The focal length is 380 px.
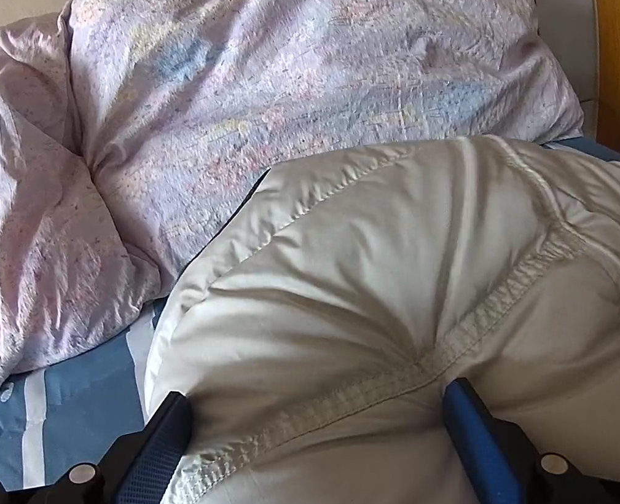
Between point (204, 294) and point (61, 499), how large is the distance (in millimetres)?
92

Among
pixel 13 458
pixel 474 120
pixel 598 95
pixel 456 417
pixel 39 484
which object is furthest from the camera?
pixel 598 95

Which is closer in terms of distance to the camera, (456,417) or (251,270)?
(456,417)

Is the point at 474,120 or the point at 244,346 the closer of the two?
the point at 244,346

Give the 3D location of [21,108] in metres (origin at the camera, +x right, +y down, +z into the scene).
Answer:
(-0.262, -0.140, 0.252)

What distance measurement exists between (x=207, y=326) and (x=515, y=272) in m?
0.110

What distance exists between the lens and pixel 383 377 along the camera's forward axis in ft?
0.353

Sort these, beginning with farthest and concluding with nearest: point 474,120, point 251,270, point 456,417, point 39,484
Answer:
point 474,120 > point 39,484 > point 251,270 > point 456,417

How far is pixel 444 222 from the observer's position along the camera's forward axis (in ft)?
0.420

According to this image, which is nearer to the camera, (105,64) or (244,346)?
(244,346)

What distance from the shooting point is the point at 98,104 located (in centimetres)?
29.1

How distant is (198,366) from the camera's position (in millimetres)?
118

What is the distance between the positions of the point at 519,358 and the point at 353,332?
2.17 inches

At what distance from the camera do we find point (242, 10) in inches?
10.98

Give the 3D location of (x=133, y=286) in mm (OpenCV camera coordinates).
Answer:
(-155, 27, 307)

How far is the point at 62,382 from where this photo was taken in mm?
273

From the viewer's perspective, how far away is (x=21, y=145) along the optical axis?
250 mm

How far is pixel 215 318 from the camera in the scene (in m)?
0.127

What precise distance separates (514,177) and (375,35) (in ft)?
0.744

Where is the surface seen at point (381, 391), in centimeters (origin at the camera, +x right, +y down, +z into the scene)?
(2.1, 4.1, 10.5)

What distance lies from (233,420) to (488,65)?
1.305 feet

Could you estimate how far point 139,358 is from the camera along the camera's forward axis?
0.908ft

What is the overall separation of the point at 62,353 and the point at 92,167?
0.180 m
